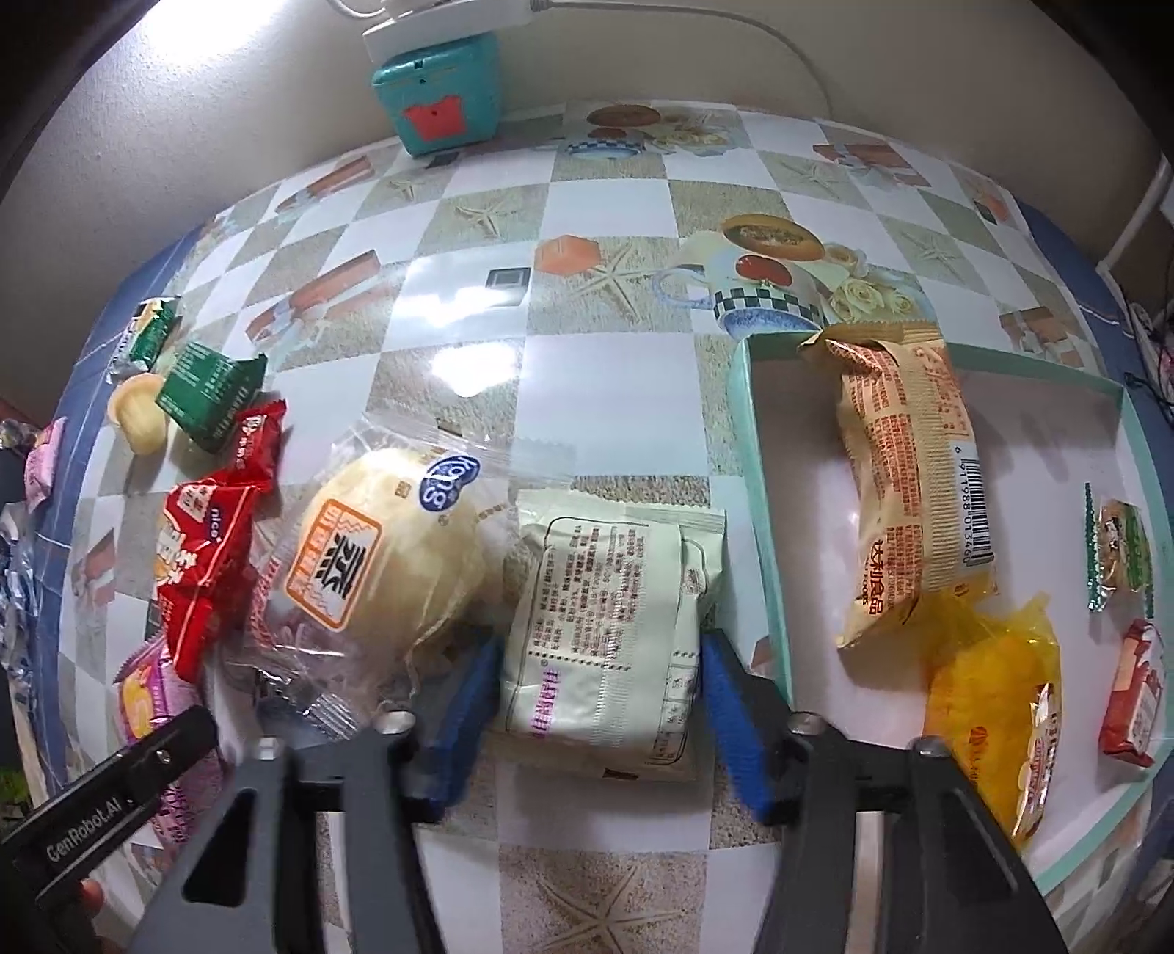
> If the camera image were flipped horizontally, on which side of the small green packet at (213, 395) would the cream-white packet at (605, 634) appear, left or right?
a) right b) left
b
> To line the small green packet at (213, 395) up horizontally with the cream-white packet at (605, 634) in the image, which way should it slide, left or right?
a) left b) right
b
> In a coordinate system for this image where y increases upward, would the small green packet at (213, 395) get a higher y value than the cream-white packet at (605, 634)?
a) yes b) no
a
